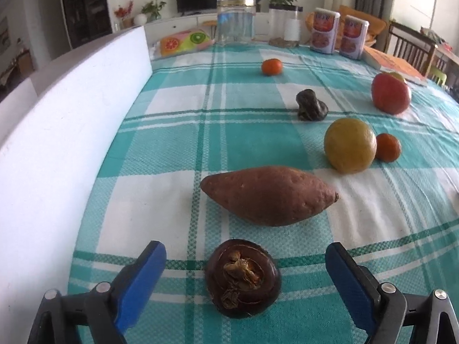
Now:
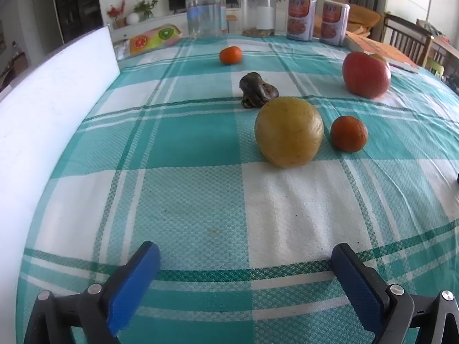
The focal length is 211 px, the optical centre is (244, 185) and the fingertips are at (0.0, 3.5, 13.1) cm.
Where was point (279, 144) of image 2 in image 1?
[349, 155]
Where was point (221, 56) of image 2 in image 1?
[263, 67]
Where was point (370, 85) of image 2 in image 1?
[394, 103]
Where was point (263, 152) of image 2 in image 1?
[331, 160]
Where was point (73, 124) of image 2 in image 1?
[116, 123]
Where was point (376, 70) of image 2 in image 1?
[401, 91]
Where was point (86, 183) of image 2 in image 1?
[159, 183]
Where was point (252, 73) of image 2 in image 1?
[308, 90]
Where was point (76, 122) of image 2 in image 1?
[118, 121]
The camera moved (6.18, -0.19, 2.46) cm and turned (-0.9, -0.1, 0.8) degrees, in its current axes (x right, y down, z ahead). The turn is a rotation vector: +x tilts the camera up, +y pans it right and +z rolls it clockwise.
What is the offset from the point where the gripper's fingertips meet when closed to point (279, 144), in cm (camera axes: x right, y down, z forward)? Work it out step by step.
Match in image 1: (349, 155)
Lens distortion: too large to triangulate
Depth ≈ 12.5 cm
Right of the camera = (x - centre x) · depth / focal length = (279 - 244) · 12.5 / 211 = 2.1 cm
Down from the camera = (y - centre y) · depth / focal length = (144 - 185) · 12.5 / 211 = -2.4 cm
Offset = (right, down, depth) - fingertips = (2.1, -2.4, 12.5) - (0.0, 3.5, 13.1) = (2.1, -5.9, -0.6) cm
Would the fingertips close on that exact spot? no
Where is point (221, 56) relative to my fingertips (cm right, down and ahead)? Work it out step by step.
Match in image 1: (263, 67)
Lens distortion: too large to triangulate
Depth ≈ 26.4 cm
Right of the camera ≈ -3.4 cm
Down from the camera ≈ -18.8 cm
Offset = (right, down, depth) - fingertips = (-3.4, -18.8, 26.4) - (0.0, 3.5, 13.1) = (-3.4, -22.3, 13.3) cm
Would the fingertips close on that exact spot? no
